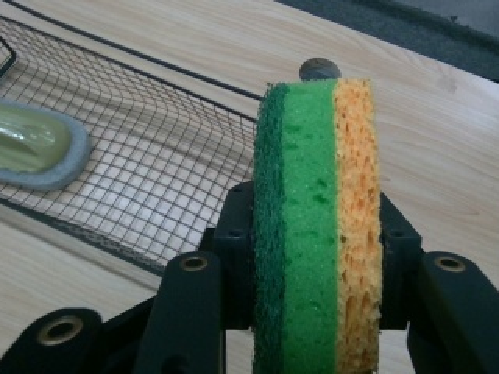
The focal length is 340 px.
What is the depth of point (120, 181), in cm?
33.5
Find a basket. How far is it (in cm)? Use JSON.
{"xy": [139, 206], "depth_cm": 32.7}
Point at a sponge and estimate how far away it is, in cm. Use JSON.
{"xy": [16, 144], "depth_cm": 30.2}
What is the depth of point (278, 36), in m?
0.414
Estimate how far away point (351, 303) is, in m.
0.064
